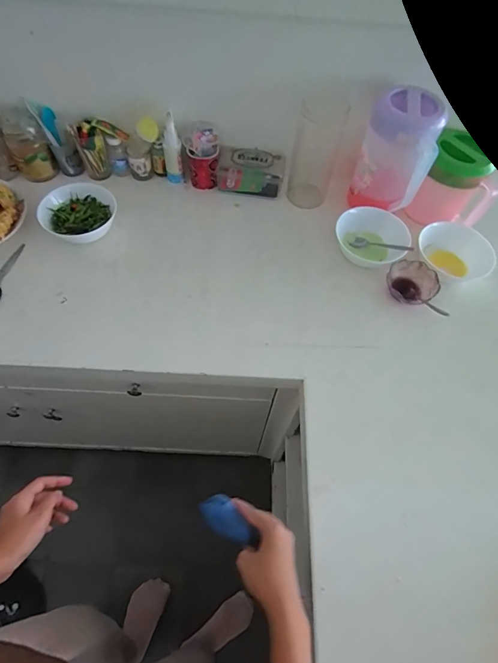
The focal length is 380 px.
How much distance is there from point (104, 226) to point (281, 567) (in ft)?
2.13

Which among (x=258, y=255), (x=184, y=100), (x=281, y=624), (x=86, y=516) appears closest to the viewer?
(x=281, y=624)

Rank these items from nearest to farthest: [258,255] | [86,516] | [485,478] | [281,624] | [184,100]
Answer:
[281,624], [485,478], [258,255], [184,100], [86,516]

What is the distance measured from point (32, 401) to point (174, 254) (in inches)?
18.85

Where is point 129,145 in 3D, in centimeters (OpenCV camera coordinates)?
(-26.4, -41.0, 83.7)

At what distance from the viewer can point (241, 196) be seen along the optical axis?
872mm

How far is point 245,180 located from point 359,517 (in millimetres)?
730

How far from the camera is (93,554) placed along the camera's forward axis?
116.4 centimetres

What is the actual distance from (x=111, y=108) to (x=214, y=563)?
4.332 ft

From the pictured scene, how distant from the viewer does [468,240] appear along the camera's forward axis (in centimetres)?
77.1

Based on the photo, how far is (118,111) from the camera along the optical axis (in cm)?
99.2

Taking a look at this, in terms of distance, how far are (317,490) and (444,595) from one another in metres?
0.24

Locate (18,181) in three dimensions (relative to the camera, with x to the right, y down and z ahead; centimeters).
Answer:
(-53.7, -34.9, 88.5)

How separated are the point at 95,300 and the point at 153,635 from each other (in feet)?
3.21

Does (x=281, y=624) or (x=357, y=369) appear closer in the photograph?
(x=281, y=624)

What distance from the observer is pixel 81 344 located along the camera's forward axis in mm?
653

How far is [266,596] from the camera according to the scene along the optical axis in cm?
40.0

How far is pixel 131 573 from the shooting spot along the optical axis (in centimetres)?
114.6

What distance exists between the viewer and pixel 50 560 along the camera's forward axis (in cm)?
113.8

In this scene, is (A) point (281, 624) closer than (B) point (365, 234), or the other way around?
(A) point (281, 624)

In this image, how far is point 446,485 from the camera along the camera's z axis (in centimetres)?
64.9

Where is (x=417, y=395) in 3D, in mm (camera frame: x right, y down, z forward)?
(304, 115, 682)

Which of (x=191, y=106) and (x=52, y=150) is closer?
(x=52, y=150)
